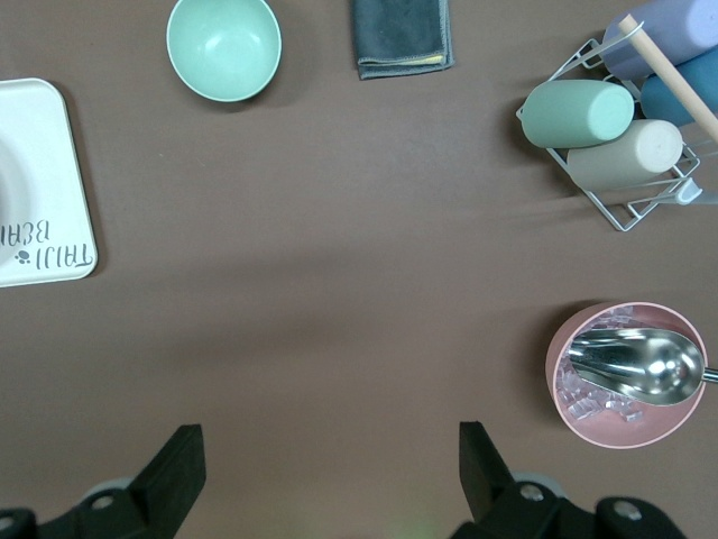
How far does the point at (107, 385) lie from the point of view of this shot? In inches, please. approximately 25.2 inches
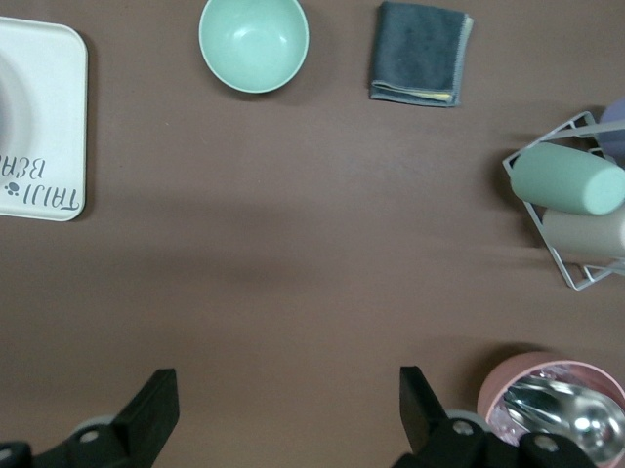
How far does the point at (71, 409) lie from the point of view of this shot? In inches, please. approximately 23.5 inches
